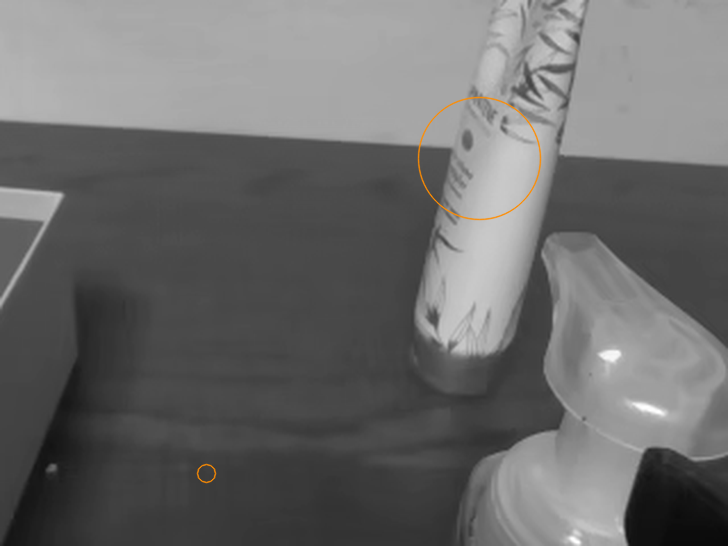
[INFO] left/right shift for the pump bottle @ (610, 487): 6.4cm to the right
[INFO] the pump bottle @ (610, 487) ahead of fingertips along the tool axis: 3.1cm
